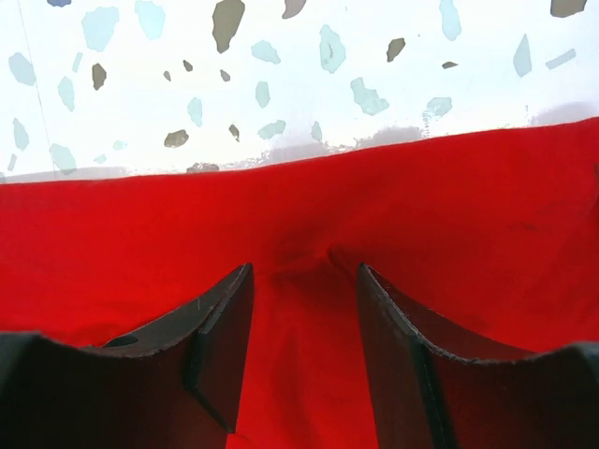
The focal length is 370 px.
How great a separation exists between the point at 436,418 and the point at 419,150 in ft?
0.385

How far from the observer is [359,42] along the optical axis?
0.516 ft

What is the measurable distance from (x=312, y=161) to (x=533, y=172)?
9.1 centimetres

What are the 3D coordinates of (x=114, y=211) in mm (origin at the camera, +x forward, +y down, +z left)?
(190, -10, 100)

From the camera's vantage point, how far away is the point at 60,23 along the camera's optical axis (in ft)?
0.603

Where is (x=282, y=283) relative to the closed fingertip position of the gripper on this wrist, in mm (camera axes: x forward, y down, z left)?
(30, 8, 11)

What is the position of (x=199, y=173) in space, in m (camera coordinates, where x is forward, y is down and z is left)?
(0.178, -0.028, 0.052)

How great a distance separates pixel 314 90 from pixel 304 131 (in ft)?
0.061

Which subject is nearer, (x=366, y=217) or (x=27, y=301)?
(x=366, y=217)

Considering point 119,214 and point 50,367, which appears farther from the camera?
point 119,214

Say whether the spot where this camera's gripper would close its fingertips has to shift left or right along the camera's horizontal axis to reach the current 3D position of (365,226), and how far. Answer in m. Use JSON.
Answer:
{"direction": "right", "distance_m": 0.027}

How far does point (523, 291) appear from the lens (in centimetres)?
15.5

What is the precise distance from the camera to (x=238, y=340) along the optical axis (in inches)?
4.56

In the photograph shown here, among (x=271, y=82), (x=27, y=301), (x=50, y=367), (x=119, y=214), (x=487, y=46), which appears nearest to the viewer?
(x=50, y=367)

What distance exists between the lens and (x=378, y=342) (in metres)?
0.105

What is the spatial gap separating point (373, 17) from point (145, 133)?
0.122 metres

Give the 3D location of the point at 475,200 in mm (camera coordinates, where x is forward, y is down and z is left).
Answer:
(152, -12, -70)

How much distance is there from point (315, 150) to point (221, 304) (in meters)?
0.094

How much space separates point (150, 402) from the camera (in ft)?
0.184

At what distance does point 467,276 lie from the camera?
158 millimetres

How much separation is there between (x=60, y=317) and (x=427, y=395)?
226mm

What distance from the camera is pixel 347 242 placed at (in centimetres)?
16.6

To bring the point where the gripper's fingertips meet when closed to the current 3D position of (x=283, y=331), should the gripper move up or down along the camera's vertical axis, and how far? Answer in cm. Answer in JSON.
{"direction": "down", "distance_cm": 3.2}

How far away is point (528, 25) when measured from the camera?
144 millimetres

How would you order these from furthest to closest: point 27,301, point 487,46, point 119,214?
1. point 27,301
2. point 119,214
3. point 487,46

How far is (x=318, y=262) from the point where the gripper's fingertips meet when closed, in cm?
2.5

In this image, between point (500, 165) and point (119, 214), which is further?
point (119, 214)
